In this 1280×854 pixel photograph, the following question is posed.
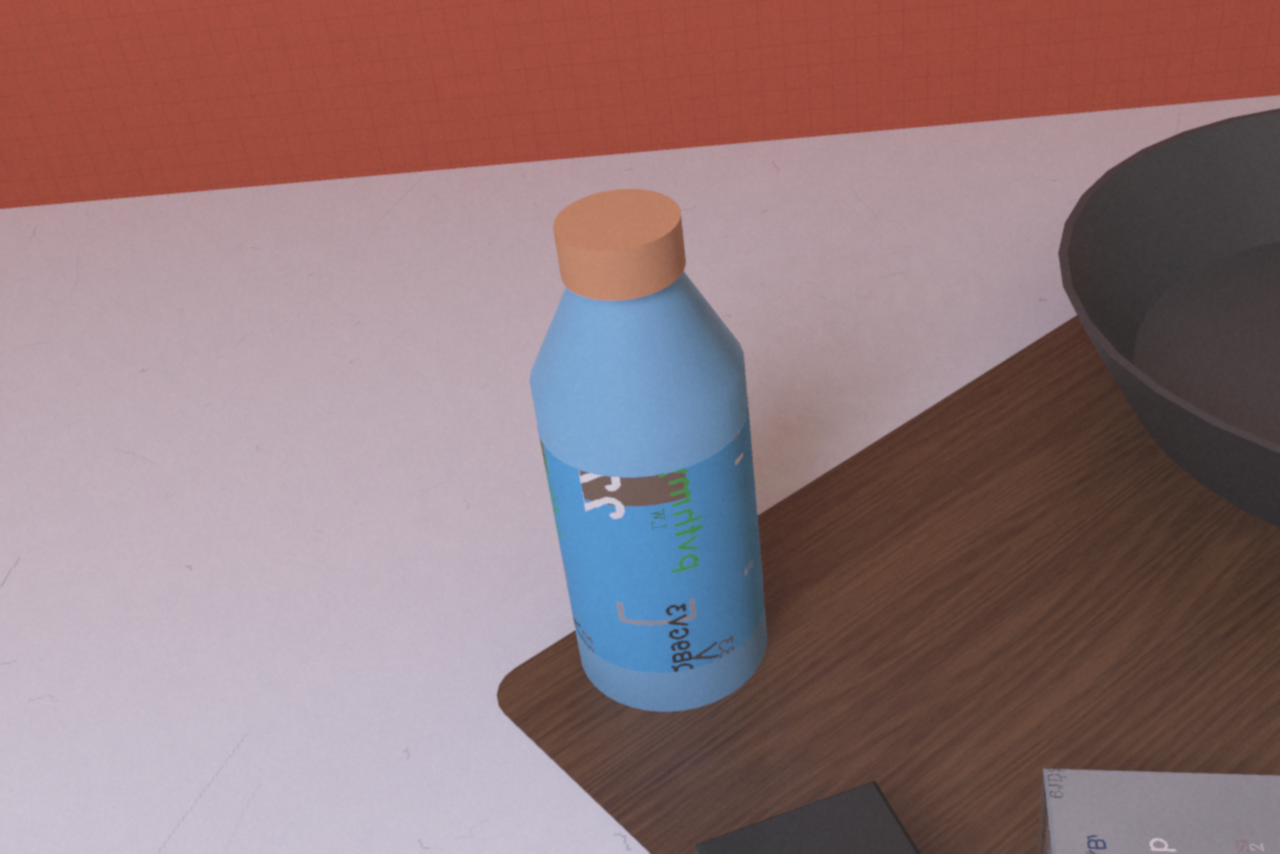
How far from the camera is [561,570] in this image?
1.486ft

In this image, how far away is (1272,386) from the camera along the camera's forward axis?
0.48 metres

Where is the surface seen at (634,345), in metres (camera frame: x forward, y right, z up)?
(0.341, -0.001, 0.019)

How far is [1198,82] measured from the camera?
2.820 feet

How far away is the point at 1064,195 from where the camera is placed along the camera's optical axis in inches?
23.94

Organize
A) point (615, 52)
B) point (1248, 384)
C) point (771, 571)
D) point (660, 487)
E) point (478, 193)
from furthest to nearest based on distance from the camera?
point (615, 52), point (478, 193), point (1248, 384), point (771, 571), point (660, 487)

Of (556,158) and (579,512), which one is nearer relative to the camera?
(579,512)

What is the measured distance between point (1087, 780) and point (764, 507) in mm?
159

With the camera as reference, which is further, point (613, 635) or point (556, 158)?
point (556, 158)

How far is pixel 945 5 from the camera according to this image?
836 millimetres

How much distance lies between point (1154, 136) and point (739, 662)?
366 mm

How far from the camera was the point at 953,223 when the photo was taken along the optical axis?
59.9cm

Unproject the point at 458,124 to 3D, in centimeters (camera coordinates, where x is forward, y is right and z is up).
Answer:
(88.8, -11.0, 18.3)

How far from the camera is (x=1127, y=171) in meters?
0.53

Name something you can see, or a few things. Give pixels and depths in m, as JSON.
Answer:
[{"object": "bottle", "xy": [649, 461], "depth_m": 0.350}]

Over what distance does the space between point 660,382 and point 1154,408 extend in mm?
172

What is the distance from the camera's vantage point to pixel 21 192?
923 millimetres

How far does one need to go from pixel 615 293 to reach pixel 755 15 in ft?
1.81
